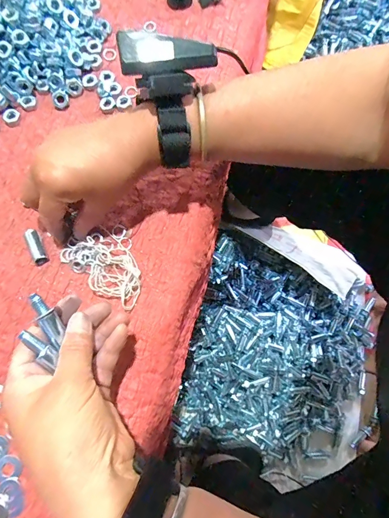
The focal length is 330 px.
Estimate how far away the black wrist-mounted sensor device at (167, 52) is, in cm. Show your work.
Opposite edges: (119, 52), (217, 52)
Physical size ≈ 7.0 cm
Apparent size = 217 - 119 = 98 px
Distance from the camera = focal length × physical size / apparent size = 330 × 7.0 / 98 = 23.6 cm
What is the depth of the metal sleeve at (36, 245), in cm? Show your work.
Opposite edges: (29, 228), (42, 265)
Physical size ≈ 3.8 cm
Apparent size = √((42 - 29)² + (265 - 228)²) = 39 px
Distance from the camera = focal length × physical size / apparent size = 330 × 3.8 / 39 = 32.2 cm
